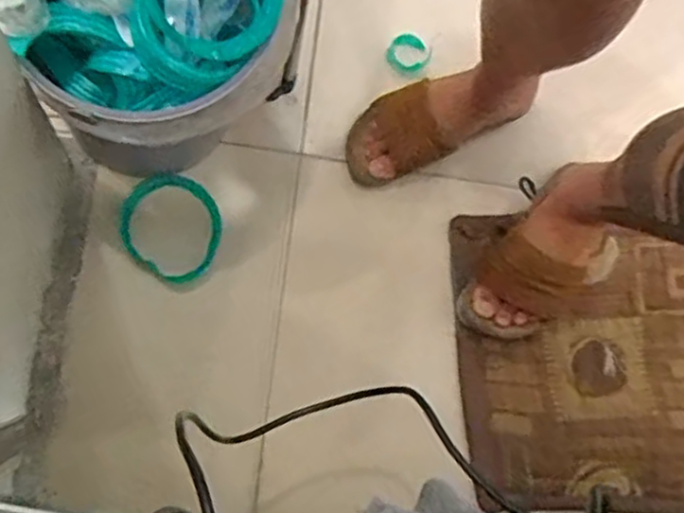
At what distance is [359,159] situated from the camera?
0.919 metres

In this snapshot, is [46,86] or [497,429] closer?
[46,86]

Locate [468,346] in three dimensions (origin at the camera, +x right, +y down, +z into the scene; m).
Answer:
(0.143, 0.107, 0.929)

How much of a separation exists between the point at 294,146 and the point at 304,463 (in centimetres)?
38.8

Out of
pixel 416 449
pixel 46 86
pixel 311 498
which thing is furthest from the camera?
pixel 311 498

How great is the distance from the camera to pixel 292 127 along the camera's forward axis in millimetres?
937

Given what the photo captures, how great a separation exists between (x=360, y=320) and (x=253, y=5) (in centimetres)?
41.2

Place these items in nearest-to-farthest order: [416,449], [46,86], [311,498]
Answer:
[46,86]
[416,449]
[311,498]

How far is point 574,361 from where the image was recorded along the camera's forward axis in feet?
3.094

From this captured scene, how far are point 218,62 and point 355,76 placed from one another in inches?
15.35

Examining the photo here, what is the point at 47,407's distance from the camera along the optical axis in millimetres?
795

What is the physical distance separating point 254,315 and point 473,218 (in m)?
0.303

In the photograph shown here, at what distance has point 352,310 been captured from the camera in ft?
2.966

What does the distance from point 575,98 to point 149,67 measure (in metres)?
0.642

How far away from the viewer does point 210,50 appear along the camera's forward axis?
0.615 m

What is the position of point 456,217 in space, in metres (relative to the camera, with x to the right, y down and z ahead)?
(0.133, -0.050, 0.946)

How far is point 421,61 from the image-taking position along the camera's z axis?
0.973m

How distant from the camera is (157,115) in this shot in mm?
607

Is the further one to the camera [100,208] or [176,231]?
[176,231]

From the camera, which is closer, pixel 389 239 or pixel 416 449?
pixel 416 449

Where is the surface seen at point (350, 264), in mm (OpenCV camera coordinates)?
(6, 9, 910)

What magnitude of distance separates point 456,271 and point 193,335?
0.339 meters

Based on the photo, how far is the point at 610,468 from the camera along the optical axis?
0.932 meters
